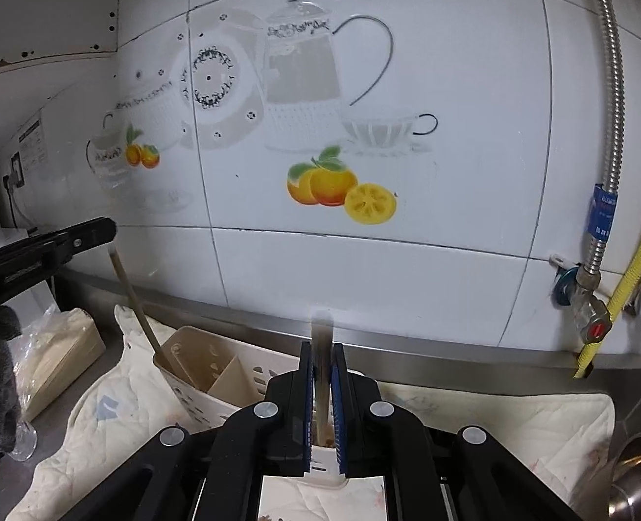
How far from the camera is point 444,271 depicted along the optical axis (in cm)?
26.6

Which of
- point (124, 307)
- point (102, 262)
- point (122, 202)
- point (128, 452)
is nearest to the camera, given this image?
point (128, 452)

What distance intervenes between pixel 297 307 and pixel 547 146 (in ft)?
0.995

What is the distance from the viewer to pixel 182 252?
1.169 feet

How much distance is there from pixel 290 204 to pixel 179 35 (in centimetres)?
22.5

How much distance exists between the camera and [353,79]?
8.36 inches

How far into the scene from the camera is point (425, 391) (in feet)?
0.980

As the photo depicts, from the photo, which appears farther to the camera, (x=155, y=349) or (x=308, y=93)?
(x=155, y=349)

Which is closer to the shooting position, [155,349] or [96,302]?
[155,349]

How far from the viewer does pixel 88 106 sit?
29.1 cm

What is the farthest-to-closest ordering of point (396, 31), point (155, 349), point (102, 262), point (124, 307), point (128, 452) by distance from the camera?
point (102, 262), point (124, 307), point (128, 452), point (155, 349), point (396, 31)

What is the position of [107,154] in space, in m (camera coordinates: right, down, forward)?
(-0.291, -0.150, 0.320)

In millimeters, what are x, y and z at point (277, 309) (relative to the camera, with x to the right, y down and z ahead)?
(-51, 58, 350)

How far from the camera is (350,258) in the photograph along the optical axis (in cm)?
29.1

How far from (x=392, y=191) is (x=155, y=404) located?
0.402 meters

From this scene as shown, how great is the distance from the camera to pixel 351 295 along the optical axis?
1.015 feet

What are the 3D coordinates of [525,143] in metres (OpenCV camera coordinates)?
(0.167, -0.098, 0.191)

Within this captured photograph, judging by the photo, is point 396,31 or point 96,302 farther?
point 96,302

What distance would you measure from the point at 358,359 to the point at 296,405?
0.247 meters

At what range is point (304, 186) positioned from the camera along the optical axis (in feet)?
0.884

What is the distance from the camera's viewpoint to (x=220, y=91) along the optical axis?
0.246 meters

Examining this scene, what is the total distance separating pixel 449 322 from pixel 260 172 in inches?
9.52

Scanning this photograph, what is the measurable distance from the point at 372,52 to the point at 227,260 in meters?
0.264
